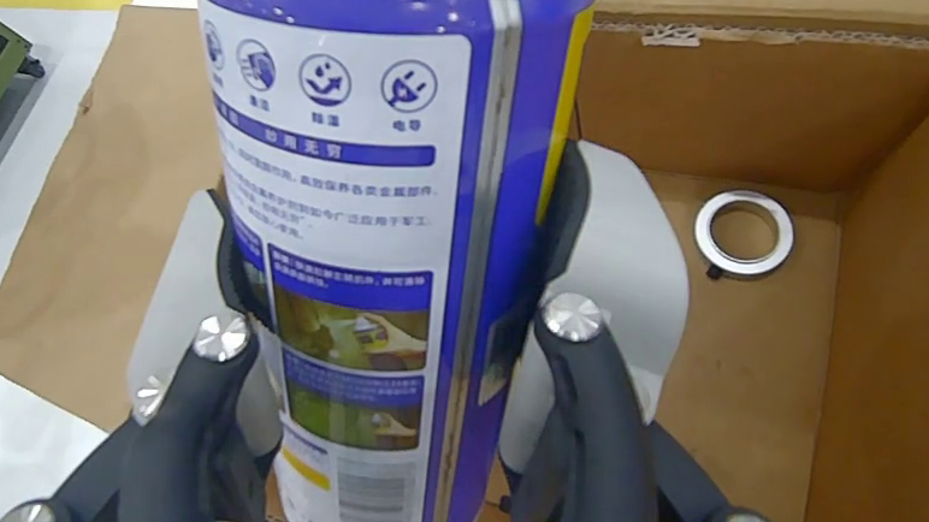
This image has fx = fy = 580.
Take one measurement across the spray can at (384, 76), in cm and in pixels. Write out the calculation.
Real size ≈ 5.3 cm
Edge pixels: (209, 76), (575, 76)
Apparent size = 575 - 209 = 366 px
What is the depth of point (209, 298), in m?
0.090
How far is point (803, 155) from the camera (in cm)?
29.0
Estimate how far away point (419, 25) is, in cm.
6.8
